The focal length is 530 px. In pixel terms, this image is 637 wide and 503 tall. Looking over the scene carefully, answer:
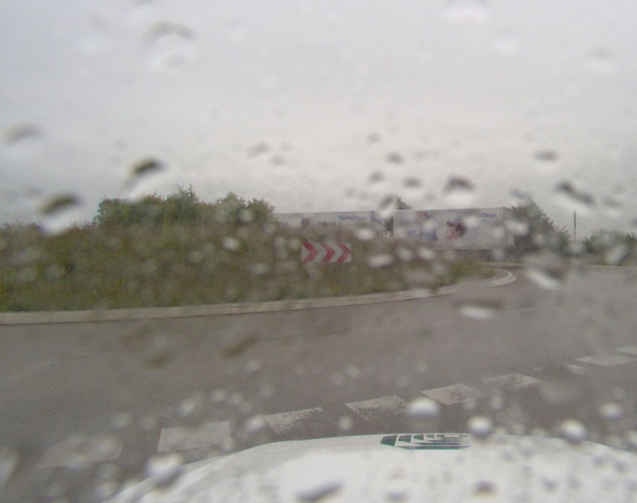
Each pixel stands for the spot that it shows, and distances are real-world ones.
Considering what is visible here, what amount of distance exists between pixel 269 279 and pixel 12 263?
6941mm

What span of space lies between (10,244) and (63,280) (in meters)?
3.79

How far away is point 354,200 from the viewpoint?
46.5 feet

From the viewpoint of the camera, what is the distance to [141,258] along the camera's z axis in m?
15.9

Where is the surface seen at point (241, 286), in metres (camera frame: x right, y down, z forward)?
(-1.69, 0.80, 13.40)

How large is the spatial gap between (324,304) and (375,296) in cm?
136

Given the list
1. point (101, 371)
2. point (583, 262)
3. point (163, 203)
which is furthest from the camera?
point (583, 262)

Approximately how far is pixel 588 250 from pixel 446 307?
32969mm

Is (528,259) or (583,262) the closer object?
(583,262)

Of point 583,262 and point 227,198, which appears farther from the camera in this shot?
point 583,262

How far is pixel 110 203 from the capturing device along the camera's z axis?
23.4m

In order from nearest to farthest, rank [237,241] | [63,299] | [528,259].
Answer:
[63,299] < [237,241] < [528,259]

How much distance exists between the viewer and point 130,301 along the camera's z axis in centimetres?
1190

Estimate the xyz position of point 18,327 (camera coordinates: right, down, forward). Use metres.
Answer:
(-4.96, 1.25, 10.37)

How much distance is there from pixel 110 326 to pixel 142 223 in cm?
1080

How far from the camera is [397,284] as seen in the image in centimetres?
1413

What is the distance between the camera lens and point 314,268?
51.5 feet

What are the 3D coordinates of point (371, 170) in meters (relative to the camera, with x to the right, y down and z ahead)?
(1.53, -2.15, 14.25)

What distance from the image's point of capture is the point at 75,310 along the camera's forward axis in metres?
11.4

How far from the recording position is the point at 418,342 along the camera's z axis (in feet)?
24.5

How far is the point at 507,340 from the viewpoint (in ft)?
23.6

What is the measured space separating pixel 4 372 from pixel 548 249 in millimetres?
38778

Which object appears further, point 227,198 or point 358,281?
point 227,198
